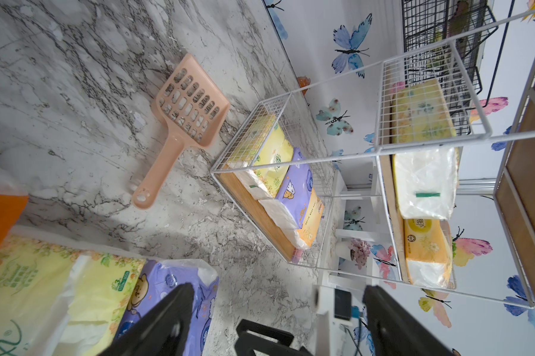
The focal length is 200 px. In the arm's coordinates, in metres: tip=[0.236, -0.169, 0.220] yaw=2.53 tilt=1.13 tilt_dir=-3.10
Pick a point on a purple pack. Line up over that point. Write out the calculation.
Purple pack: at (161, 276)
Where the gripper would land: (124, 254)
Offset right in the picture ≈ 0.037 m
Offset up in the picture ≈ -0.028 m
Picture right, in the arm's axes = (cos(yaw), sin(yaw)) = (cos(2.53), sin(2.53)) = (-0.819, 0.574)
Picture up, in the arm's axes = (-sin(yaw), cos(yaw)) = (-0.574, -0.819)
Move = offset right * picture right + offset up * picture up = 0.037 * (-0.819, 0.574) + (-0.028) * (-0.574, -0.819) = (-0.014, 0.044) m
Target = tip + move = (0.236, -0.169) + (-0.014, 0.044) = (0.222, -0.125) m
Distance to move = sqrt((-0.014)^2 + 0.044^2) = 0.046 m
Already lined up (within 0.02 m)? 0.046 >= 0.02, so no
